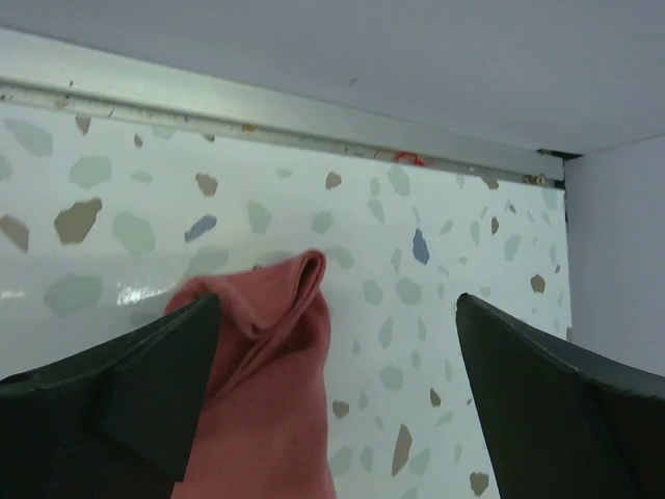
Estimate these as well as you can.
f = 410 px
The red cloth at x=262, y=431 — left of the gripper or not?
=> Yep.
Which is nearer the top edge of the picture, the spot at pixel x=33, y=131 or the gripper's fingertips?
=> The spot at pixel x=33, y=131.
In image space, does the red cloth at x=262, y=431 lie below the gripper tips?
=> Yep.
